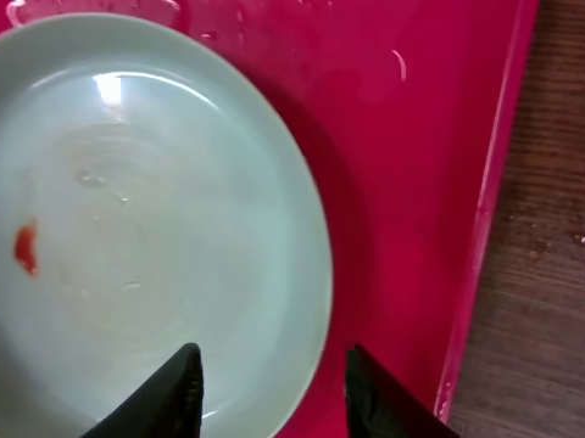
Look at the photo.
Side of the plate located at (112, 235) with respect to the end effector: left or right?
Left!
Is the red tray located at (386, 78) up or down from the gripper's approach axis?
Go up.
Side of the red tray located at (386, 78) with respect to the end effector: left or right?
Right!
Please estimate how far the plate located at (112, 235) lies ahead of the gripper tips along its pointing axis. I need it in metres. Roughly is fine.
Still 0.08 metres.
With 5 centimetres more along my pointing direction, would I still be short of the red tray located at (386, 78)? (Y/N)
Y
